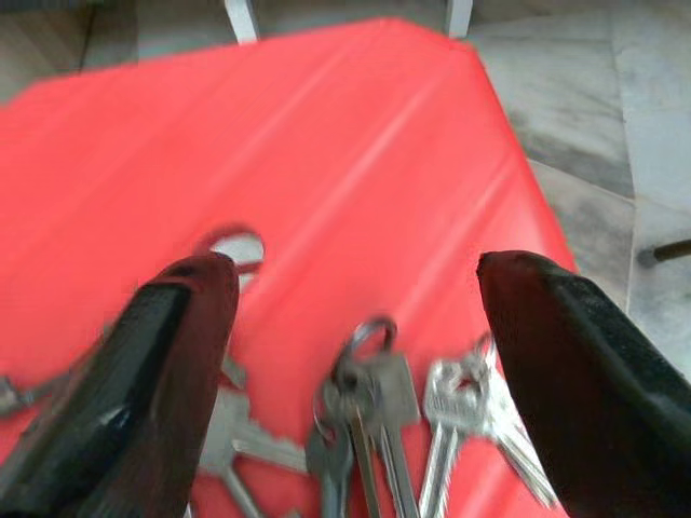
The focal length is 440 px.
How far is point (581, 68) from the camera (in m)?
0.80
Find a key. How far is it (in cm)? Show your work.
Location: (329, 455)
Edges: (308, 468), (352, 468)
Size in the image = 352 - 308 = 44 px
Actual size ≈ 1.3 cm
Depth = focal length · actual size / size in the image = 440 · 1.3 / 44 = 13.0 cm
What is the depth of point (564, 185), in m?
0.69
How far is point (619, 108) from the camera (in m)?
0.75
